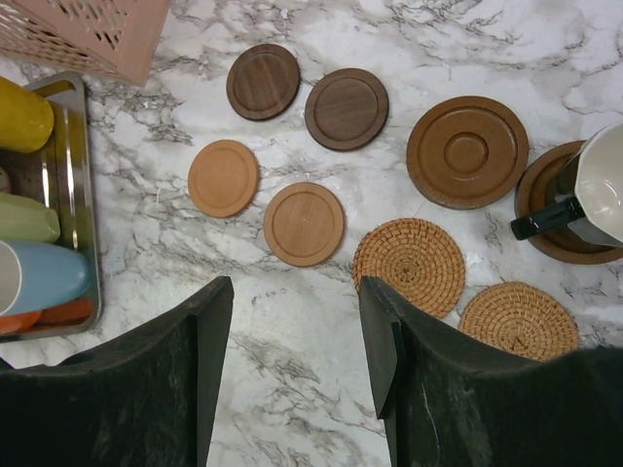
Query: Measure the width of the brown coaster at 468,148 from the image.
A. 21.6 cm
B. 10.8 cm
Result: B.
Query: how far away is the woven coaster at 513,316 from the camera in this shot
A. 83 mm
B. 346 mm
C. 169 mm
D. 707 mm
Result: B.
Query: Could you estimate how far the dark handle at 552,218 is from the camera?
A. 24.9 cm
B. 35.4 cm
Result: A.
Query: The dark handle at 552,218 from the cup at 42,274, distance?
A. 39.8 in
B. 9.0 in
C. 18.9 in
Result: C.
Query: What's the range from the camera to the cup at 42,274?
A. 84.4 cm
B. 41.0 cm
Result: B.
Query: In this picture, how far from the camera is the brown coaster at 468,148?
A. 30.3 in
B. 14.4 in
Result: B.
